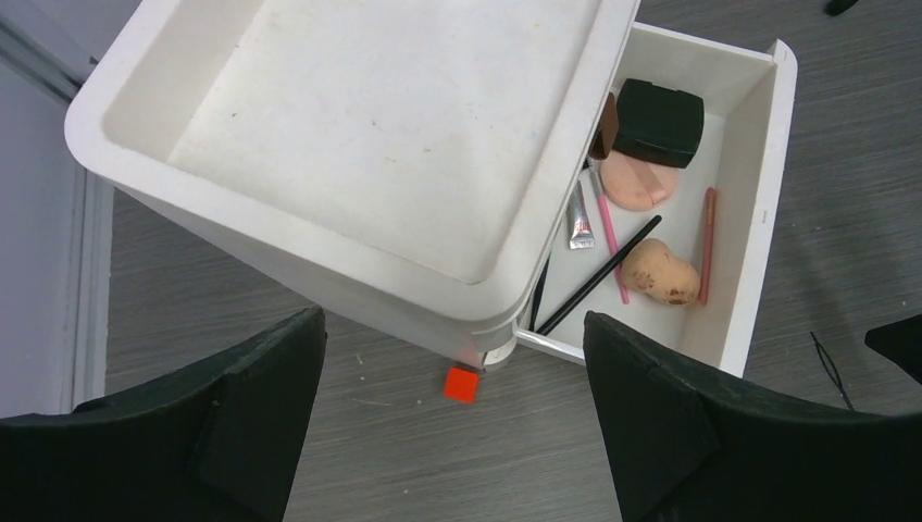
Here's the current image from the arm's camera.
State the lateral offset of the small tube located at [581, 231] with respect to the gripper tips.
right: 9.3 cm
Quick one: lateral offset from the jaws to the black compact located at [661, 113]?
right: 15.4 cm
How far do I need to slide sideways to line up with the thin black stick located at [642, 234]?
right: 13.5 cm
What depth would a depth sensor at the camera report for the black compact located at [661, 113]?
35.3 cm
